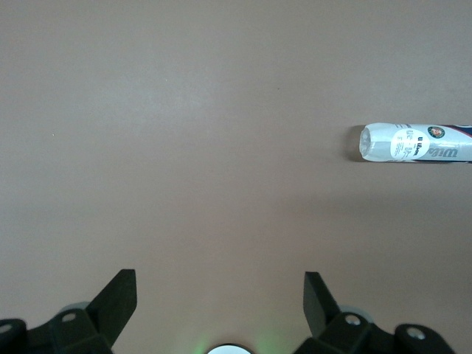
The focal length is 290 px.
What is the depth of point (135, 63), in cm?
59.7
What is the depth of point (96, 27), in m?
0.59
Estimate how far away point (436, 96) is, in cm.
57.2
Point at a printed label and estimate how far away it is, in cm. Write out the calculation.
Pixel: (410, 143)
Edge pixels: (391, 144), (429, 144)
Size in the image = 429 - 391 = 38 px
Actual size ≈ 6.9 cm
Depth = focal length · actual size / size in the image = 290 · 6.9 / 38 = 52.7 cm
